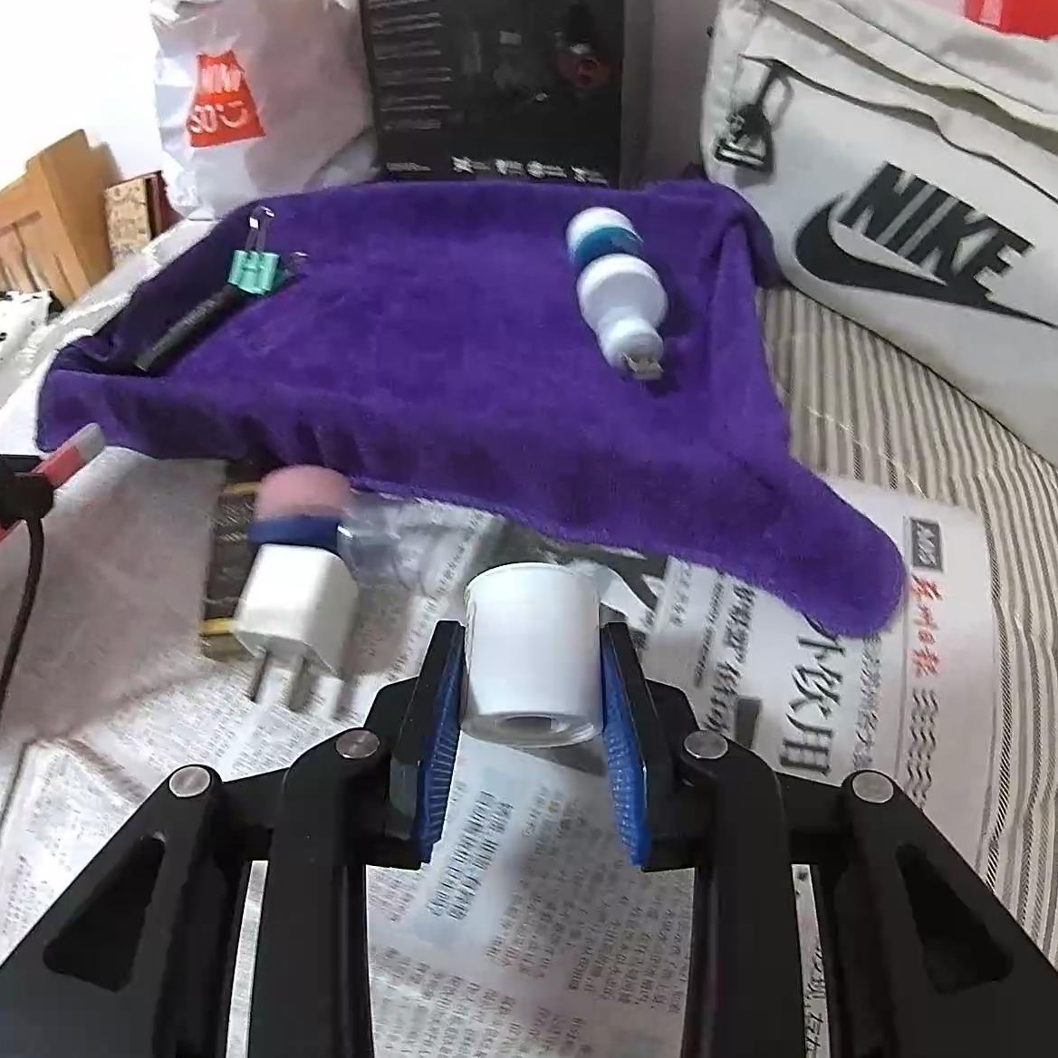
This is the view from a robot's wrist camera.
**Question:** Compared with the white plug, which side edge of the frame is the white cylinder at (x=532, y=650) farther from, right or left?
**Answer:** left

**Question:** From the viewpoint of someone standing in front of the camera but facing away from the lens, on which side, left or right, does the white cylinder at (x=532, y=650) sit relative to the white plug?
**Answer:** right

